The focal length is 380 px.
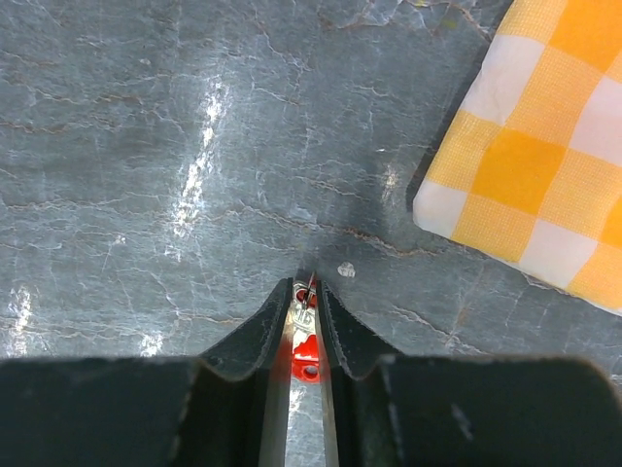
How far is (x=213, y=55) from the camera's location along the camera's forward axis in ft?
0.457

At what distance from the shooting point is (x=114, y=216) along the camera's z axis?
0.160 meters

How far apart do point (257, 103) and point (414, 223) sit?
0.077 m

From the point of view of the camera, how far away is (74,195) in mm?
159

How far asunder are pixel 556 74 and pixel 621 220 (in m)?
0.057

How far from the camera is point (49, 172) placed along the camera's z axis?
0.157 m

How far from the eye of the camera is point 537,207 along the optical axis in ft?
0.436

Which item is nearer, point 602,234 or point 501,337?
point 602,234

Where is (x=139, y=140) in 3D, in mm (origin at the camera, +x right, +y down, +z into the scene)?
(-67, -37, 150)

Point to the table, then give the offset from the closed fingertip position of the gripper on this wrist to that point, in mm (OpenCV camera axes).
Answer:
[137, 157], offset (-67, -52, 3)

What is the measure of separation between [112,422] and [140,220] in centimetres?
14.2

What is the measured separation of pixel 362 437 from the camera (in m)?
0.056

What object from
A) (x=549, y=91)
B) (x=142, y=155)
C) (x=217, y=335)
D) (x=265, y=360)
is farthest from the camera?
(x=217, y=335)

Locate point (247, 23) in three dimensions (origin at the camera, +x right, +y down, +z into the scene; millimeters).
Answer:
(-22, -76, 136)

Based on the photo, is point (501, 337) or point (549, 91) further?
point (501, 337)

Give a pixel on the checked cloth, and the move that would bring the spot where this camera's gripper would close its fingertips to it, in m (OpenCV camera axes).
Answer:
(544,136), offset (0.083, -0.054, -0.019)

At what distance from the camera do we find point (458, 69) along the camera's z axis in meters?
0.135

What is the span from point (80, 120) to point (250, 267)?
3.52 inches

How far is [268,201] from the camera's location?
0.504ft

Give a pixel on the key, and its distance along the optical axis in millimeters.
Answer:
(306, 346), 167 millimeters
